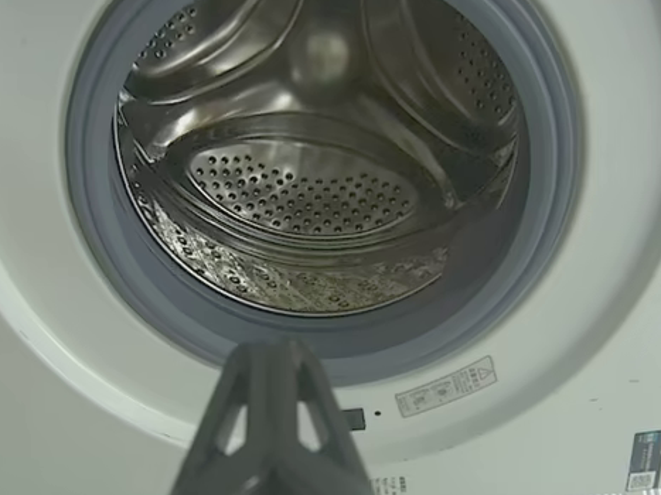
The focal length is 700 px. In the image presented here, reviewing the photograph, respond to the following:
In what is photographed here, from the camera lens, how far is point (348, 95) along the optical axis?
85.1 cm

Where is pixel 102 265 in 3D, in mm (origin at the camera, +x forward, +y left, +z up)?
(508, 170, -13)

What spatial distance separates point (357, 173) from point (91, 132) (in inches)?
18.63

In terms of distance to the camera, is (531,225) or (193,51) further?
(193,51)

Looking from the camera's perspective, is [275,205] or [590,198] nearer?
[590,198]

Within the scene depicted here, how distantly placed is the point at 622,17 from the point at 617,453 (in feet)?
1.111

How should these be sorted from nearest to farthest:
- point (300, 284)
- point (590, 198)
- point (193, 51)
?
point (590, 198), point (300, 284), point (193, 51)

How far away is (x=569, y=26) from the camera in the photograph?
1.407ft

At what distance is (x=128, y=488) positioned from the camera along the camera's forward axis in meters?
0.595

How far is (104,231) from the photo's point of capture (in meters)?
0.497

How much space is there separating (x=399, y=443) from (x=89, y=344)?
0.268 meters

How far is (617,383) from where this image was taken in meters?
0.529

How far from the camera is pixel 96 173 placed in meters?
0.480

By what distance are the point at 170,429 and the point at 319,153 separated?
430mm

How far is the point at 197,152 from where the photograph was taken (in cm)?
87.9

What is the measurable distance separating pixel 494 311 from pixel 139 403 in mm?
297

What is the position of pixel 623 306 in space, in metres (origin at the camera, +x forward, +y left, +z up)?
(0.502, -0.208, -0.043)

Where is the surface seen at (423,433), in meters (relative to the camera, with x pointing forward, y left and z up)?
(0.574, -0.077, -0.156)

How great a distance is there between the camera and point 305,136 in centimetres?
87.3

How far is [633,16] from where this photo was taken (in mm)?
420

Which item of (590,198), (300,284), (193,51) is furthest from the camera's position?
(193,51)

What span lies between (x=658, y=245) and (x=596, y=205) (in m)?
0.050
